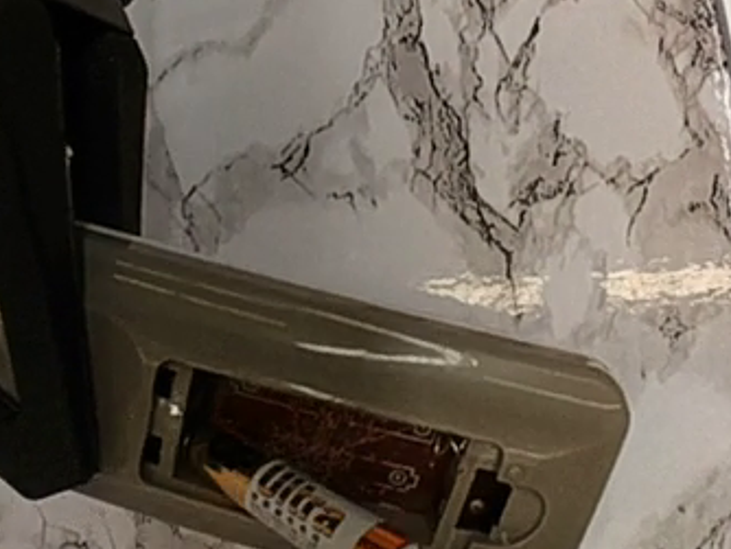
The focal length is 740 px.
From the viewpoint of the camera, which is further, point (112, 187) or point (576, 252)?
point (576, 252)

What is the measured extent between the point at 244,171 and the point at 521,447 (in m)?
0.136

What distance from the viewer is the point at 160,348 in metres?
0.113

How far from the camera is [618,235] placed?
0.190 metres

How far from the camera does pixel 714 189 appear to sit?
0.601ft

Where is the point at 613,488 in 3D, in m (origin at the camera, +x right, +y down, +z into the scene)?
(0.067, 0.058, 0.187)

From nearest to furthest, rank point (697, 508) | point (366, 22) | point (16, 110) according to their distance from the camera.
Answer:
point (16, 110)
point (697, 508)
point (366, 22)

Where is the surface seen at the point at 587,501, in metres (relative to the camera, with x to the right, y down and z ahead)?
(0.037, 0.038, 0.117)

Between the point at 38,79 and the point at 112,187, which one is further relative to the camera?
the point at 112,187

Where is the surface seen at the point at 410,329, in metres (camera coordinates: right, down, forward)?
(0.007, 0.009, 0.115)

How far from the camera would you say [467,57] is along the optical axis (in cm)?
20.3

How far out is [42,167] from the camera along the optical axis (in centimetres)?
9.8

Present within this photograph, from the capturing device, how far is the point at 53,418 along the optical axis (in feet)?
0.355

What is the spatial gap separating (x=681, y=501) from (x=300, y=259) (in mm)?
128

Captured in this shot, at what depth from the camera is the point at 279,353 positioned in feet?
0.370

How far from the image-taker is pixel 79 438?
11.1 cm

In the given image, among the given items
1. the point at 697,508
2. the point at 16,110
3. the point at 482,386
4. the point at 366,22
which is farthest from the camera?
the point at 366,22

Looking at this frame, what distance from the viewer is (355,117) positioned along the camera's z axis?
0.211 m

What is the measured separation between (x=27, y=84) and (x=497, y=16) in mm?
146

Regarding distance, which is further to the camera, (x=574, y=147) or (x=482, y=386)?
(x=574, y=147)

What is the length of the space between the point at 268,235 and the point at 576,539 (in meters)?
0.131

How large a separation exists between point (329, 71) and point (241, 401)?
4.90 inches

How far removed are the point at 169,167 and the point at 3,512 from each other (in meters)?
0.143
